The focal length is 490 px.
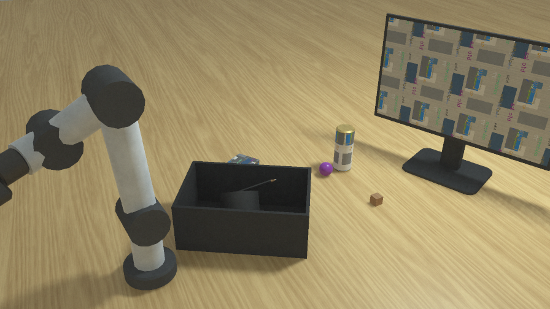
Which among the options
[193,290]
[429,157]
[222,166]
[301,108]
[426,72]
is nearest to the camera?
[193,290]

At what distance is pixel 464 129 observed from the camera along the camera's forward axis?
1.346 metres

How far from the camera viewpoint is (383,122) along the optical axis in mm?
1719

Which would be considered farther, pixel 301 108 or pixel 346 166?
pixel 301 108

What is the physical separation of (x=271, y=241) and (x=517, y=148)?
69.5 cm

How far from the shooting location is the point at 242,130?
164.9 centimetres

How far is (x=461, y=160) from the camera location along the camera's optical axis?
141.8cm

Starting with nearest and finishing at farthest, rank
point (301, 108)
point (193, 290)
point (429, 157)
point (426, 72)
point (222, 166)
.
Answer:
point (193, 290)
point (222, 166)
point (426, 72)
point (429, 157)
point (301, 108)

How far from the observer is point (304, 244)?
108.3 centimetres

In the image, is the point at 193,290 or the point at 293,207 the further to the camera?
the point at 293,207

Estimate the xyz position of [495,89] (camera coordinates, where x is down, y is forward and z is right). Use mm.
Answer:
(-167, 1252, 563)

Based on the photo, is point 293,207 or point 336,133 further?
point 336,133

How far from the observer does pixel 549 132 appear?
1206 millimetres

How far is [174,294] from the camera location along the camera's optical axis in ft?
3.295

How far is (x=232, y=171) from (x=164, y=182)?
246 mm

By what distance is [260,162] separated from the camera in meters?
1.468

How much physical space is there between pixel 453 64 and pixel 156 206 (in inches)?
33.63

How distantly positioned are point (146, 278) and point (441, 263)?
25.21 inches

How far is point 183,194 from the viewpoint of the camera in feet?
3.726

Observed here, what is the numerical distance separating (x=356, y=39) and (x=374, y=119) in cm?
98.2

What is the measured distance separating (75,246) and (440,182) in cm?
96.2

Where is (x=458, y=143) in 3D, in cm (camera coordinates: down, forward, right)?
(-3.0, 138.6, 51.8)

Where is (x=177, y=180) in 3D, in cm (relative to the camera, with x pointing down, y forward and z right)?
(7.3, 137.8, -27.5)
